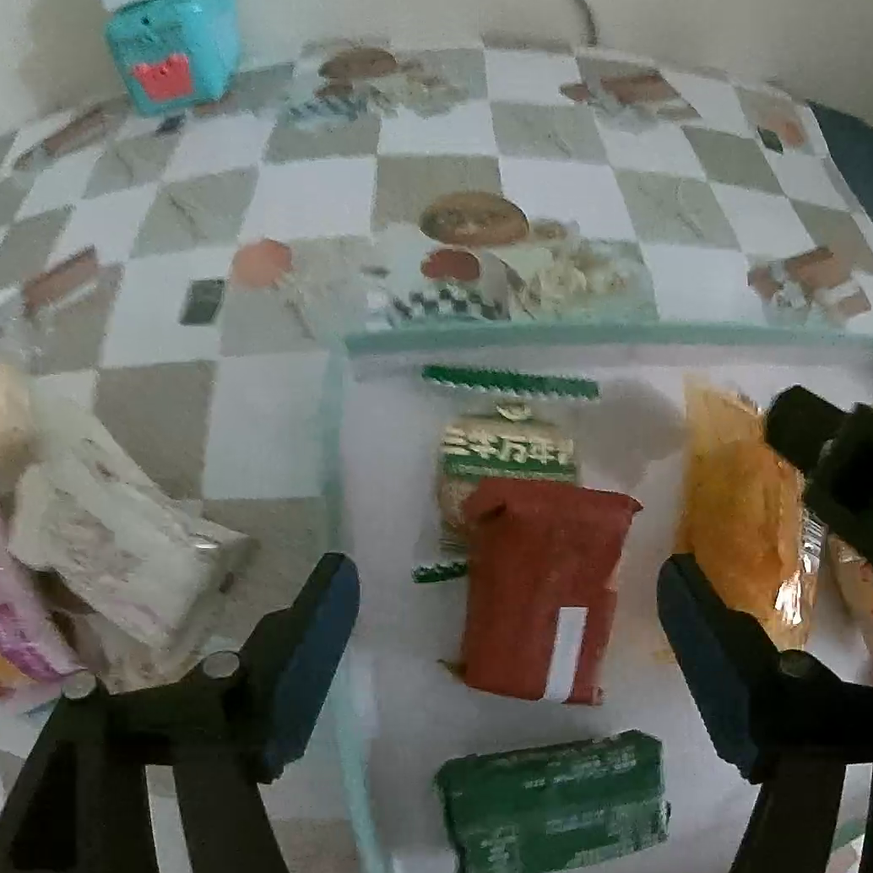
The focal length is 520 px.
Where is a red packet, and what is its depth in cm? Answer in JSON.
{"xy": [540, 591], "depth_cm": 13.9}
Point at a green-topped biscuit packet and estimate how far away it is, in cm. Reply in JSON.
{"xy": [506, 456], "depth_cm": 17.3}
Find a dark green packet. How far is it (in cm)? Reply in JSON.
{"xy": [556, 806], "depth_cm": 12.9}
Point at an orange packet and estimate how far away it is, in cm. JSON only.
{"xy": [744, 513], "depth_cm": 16.0}
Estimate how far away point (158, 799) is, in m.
0.127
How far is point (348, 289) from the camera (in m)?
0.215
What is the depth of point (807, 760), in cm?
5.3
